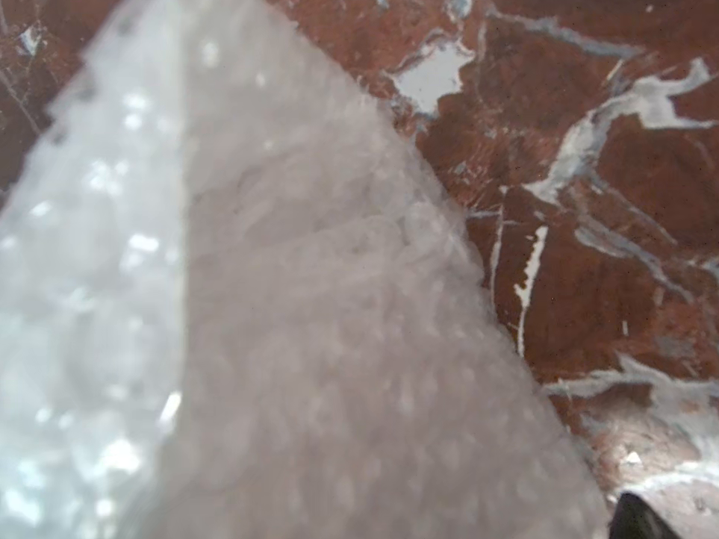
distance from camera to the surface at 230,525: 8 cm
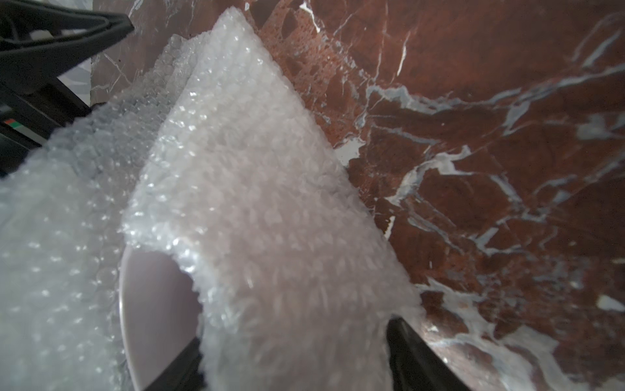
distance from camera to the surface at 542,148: 9 cm
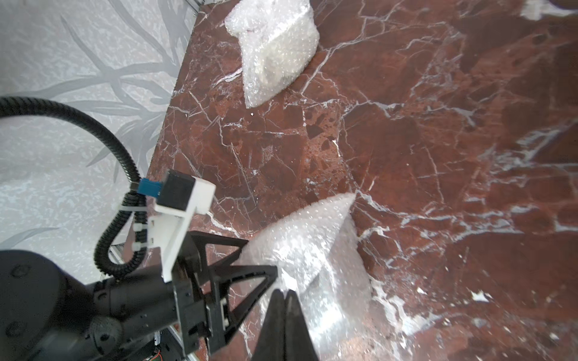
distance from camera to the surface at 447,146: 24 cm
